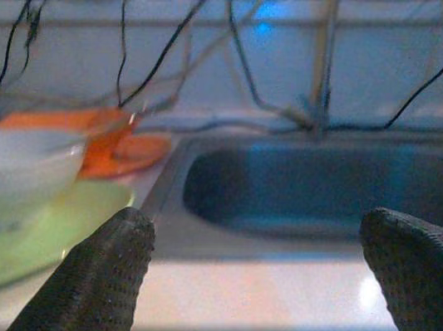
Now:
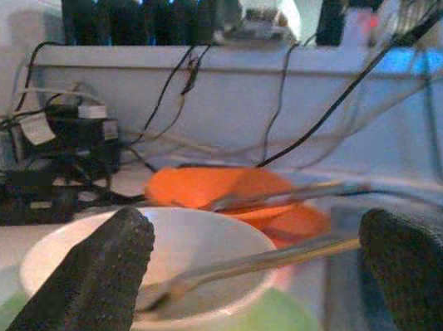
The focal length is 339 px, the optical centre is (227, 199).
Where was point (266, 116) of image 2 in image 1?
[115, 65]
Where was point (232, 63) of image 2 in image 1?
[73, 15]
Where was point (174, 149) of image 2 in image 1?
[34, 106]
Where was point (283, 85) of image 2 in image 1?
[124, 34]
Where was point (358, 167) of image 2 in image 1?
[203, 105]
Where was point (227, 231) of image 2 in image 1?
[54, 139]
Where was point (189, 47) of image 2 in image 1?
[26, 1]
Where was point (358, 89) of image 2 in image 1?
[189, 34]
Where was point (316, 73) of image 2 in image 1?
[151, 22]
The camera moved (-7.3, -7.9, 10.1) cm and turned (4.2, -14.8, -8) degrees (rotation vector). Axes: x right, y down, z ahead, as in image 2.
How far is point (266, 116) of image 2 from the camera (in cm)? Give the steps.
Match in image 1: (115, 65)
Lens distortion: small
Without the rotation = (115, 65) rotated by (-4.2, 14.8, 8) degrees = (224, 91)
Parallax in x = 224 - 266 = -42 px
Pixels from centre = 224 - 227 = -3 px
Depth = (focal length × move right - pixels from centre × move ahead) / parallax = (339 × (-7.3) - (-3) × 10.1) / (-42) = (-2474.7 - (-30.3)) / (-42) = -2444.4 / (-42) = 58.2 cm
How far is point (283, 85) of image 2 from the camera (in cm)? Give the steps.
Match in image 1: (124, 34)
Lens distortion: small
Without the rotation = (124, 34) rotated by (-4.2, 14.8, 8) degrees = (236, 63)
Parallax in x = 236 - 283 = -47 px
Pixels from centre = 236 - 227 = 9 px
Depth = (focal length × move right - pixels from centre × move ahead) / parallax = (339 × (-7.3) - 9 × 10.1) / (-47) = (-2474.7 - 90.9) / (-47) = -2565.6 / (-47) = 54.6 cm
